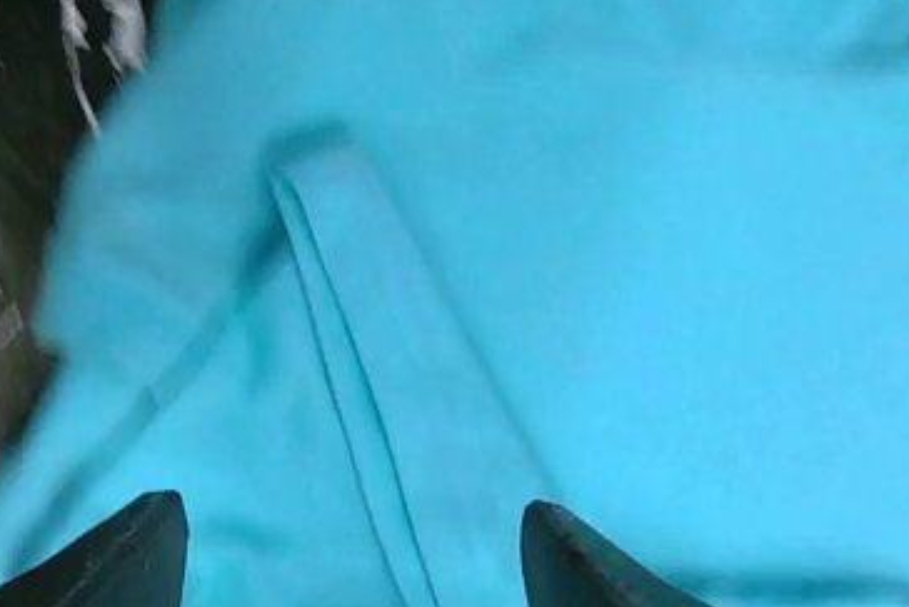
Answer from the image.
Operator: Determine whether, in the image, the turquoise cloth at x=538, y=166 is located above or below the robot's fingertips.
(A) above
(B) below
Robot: A
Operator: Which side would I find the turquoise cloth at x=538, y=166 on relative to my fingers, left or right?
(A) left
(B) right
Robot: B
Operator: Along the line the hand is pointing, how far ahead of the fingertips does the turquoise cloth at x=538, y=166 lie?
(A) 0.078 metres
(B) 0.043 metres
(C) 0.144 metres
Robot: C
